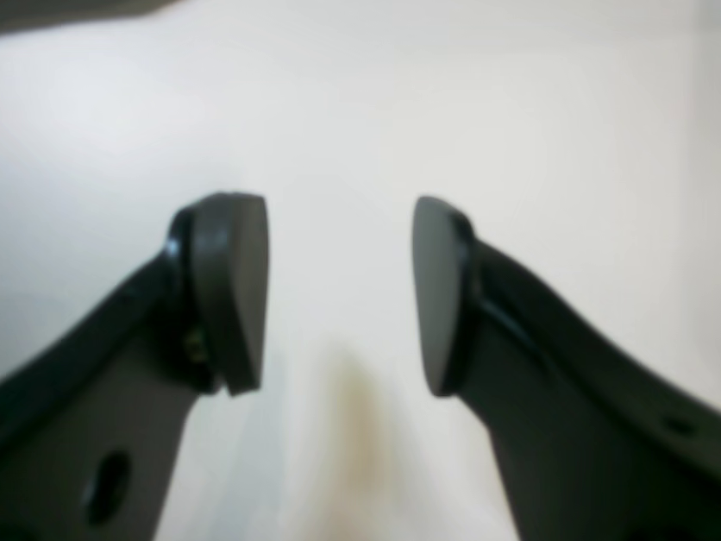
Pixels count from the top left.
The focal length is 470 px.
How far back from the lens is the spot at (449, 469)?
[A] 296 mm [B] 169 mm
[B] 169 mm
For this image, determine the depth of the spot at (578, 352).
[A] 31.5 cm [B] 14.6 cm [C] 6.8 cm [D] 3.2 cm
[C] 6.8 cm
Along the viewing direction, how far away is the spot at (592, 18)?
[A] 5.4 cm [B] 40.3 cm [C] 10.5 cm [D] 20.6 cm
[D] 20.6 cm
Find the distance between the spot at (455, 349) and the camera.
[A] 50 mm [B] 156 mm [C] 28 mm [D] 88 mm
[D] 88 mm
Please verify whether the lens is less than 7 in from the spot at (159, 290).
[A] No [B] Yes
[B] Yes
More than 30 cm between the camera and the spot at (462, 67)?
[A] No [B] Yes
[A] No
